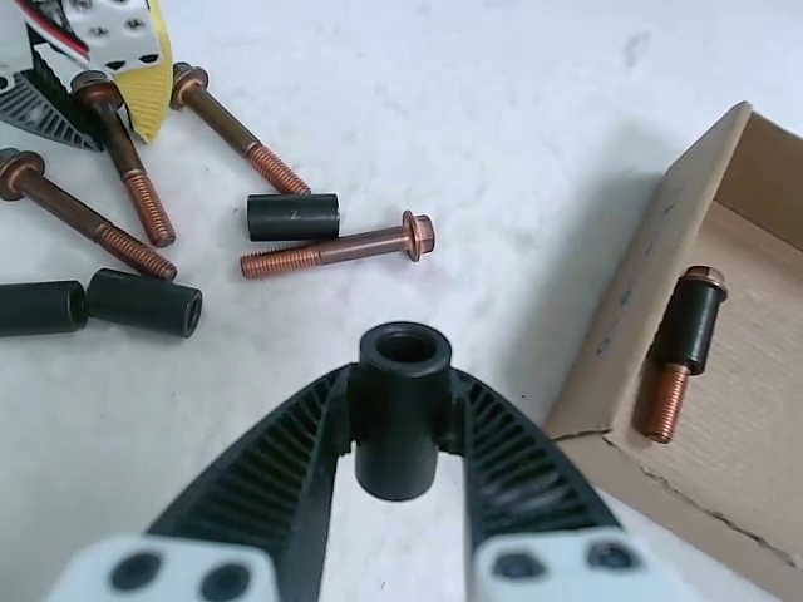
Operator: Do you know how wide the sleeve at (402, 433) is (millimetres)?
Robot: 22 mm
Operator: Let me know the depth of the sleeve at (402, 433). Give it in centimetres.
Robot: 12.1 cm
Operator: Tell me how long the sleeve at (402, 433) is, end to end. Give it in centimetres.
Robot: 4.2 cm
